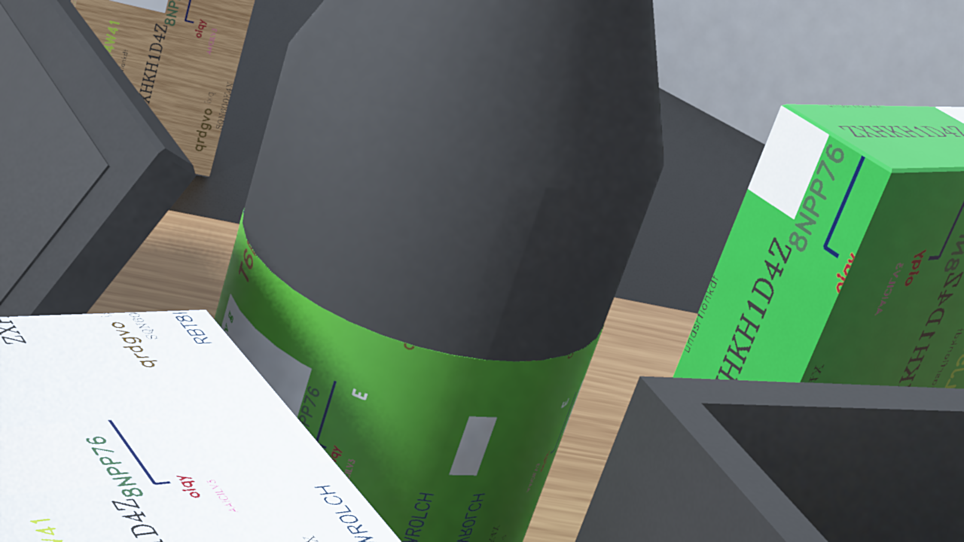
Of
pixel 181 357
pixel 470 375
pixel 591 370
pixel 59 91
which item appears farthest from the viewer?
pixel 591 370

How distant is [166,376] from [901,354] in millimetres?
266

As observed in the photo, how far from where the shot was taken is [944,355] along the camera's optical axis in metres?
0.48

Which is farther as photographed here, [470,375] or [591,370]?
[591,370]

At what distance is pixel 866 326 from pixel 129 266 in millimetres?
298

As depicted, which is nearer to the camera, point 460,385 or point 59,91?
point 59,91

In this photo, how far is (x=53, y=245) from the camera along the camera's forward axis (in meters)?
0.28

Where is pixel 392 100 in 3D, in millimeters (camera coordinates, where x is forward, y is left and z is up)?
(300, 16, 30)

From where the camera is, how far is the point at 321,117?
308 millimetres

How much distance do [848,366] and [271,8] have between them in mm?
3254

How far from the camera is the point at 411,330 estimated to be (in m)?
0.31

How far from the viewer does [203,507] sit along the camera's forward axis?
0.22m

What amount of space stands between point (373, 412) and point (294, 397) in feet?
0.05

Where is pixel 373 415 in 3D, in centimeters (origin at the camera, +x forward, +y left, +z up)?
(31.9, 2.0, -2.7)

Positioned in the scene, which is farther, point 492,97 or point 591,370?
point 591,370

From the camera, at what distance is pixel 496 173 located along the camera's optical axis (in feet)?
0.98

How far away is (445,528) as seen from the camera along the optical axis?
33.3 centimetres

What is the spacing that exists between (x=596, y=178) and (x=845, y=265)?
0.14 meters

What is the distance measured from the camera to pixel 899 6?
3.56 m

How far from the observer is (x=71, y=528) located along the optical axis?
0.693ft

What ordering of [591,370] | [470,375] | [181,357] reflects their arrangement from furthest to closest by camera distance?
[591,370] → [470,375] → [181,357]

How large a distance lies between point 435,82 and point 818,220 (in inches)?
6.38

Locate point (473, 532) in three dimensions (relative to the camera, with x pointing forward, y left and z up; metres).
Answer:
(0.338, 0.002, -0.051)
